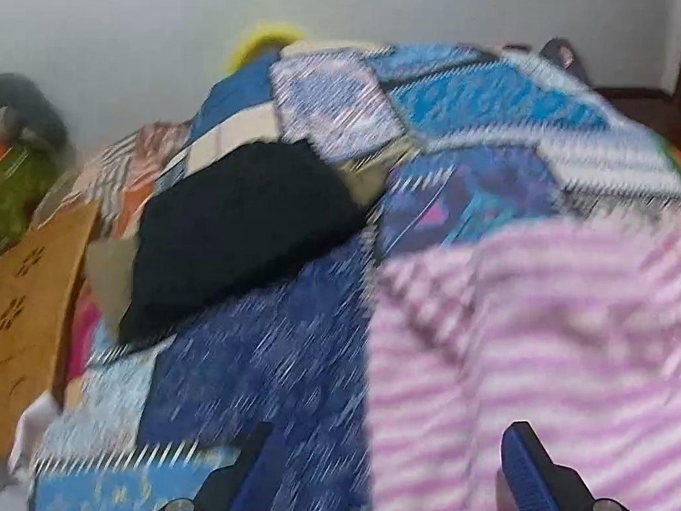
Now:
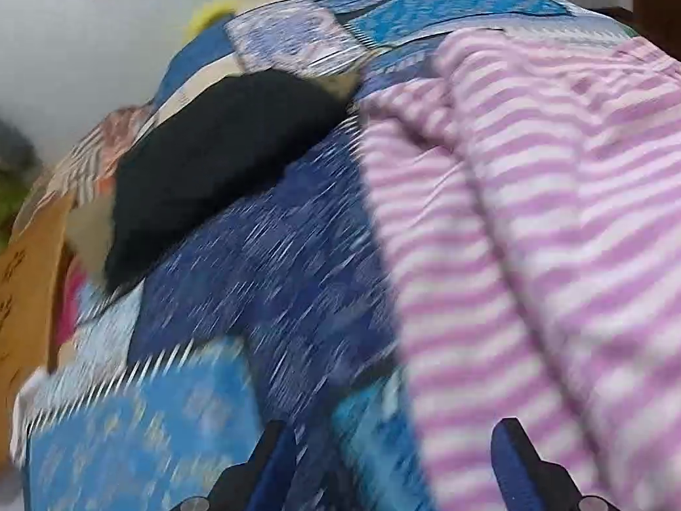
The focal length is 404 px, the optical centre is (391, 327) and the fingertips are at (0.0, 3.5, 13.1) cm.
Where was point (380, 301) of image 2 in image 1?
[361, 472]
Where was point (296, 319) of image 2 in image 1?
[290, 450]
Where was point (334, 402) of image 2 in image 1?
out of view
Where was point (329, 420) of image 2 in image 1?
out of view
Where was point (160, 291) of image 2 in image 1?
[171, 374]
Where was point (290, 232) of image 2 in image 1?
[295, 349]
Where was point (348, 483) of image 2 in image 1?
out of view
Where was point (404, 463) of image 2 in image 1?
out of view
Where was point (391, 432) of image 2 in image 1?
out of view
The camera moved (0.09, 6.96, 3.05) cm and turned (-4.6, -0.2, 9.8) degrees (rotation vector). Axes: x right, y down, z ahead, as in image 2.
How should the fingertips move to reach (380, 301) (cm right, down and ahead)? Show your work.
Same point in image 1: (361, 472)
Lens distortion: small
With the camera's turn undone = (361, 472) rotated by (4.6, 0.2, -9.8) degrees = (385, 439)
Disparity in y = 439 − 301 = 138 px
Pixels from centre = 439 − 327 = 112 px
Depth = (focal length × move down − pixels from centre × move ahead) ÷ disparity = (404 × 6.96 − 112 × 3.05) ÷ 138 = (2811.84 − 341.6) ÷ 138 = 2470.24 ÷ 138 = 17.9 cm
Right of the camera = (x − centre x) × depth ÷ focal length = (380 − 391) × 17.9 ÷ 404 = -0.5 cm
Down from the camera = (y − centre y) × depth ÷ focal length = (301 − 327) × 17.9 ÷ 404 = -1.2 cm
Offset = (right, down, depth) − fingertips = (-0.5, -1.2, 17.9) − (0.0, 3.5, 13.1) = (-0.5, -4.7, 4.8) cm
Between the fingers? no
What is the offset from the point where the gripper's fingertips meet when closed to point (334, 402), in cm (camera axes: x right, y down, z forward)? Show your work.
Same point in image 1: out of view, so can't triangulate
Estimated depth ≈ 16.6 cm
Right of the camera = (x − centre x) × depth ÷ focal length = (334 − 391) × 16.6 ÷ 404 = -2.3 cm
Down from the camera = (y − centre y) × depth ÷ focal length = (402 − 327) × 16.6 ÷ 404 = 3.1 cm
Offset = (right, down, depth) − fingertips = (-2.3, 3.1, 16.6) − (0.0, 3.5, 13.1) = (-2.3, -0.4, 3.5) cm
Between the fingers? no
